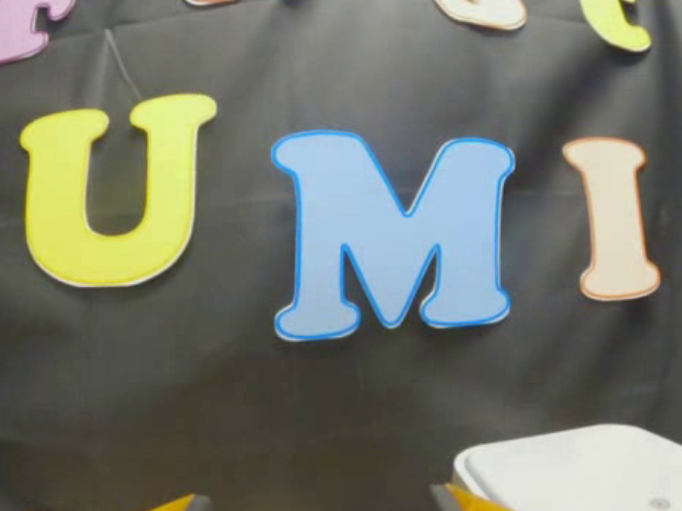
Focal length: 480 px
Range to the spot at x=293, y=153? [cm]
Roughly 55.4 cm
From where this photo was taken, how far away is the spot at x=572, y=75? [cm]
Roughly 59.4 cm
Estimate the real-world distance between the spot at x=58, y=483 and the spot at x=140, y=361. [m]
Roughly 0.272 m
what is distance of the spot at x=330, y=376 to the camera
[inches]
Roughly 22.3 in
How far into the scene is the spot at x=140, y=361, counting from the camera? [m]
Roughly 0.545 m
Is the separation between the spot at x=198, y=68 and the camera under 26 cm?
No
